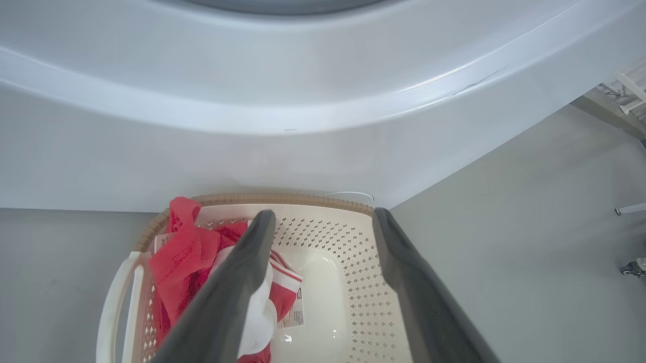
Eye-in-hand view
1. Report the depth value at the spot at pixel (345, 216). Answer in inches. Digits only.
13.6
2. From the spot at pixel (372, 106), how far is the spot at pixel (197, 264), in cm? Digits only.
20.2
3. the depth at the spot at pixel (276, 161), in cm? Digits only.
24.8
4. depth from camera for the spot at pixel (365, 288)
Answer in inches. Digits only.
14.9
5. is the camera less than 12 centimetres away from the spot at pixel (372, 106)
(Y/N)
N
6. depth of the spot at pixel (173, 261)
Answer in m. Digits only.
0.194
